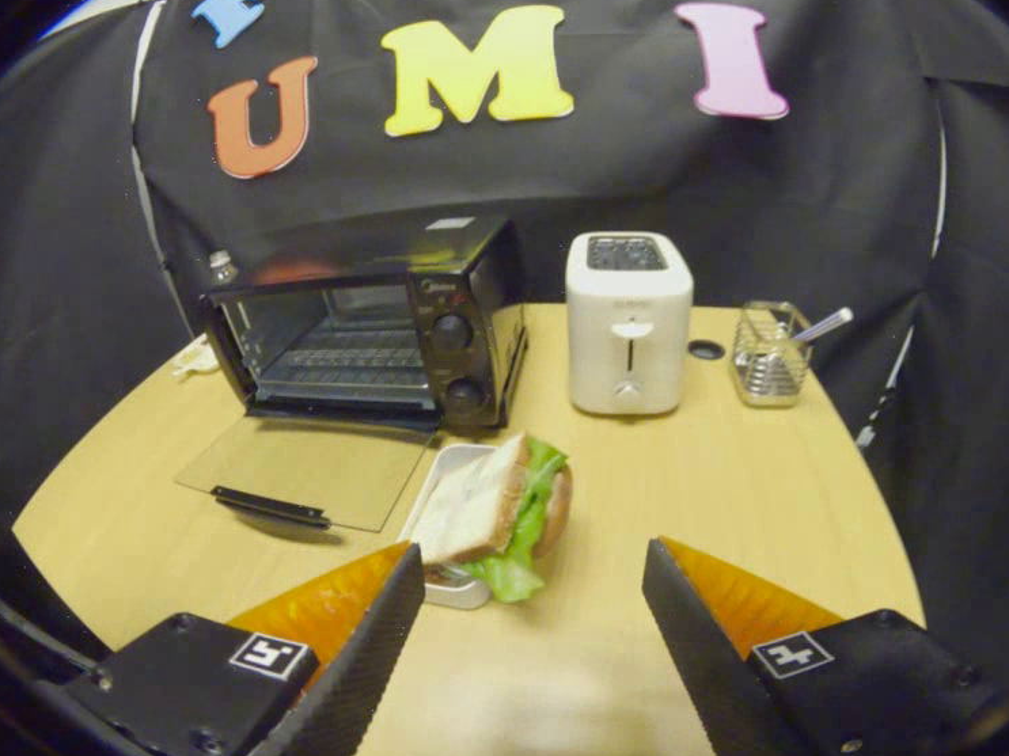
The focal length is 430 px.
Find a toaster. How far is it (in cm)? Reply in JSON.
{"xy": [626, 273], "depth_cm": 38.3}
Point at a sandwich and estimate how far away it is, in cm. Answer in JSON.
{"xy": [481, 542], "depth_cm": 22.4}
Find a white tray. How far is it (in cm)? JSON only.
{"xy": [463, 596], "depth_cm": 25.4}
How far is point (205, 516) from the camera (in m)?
0.341
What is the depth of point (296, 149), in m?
0.649
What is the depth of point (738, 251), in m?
0.633
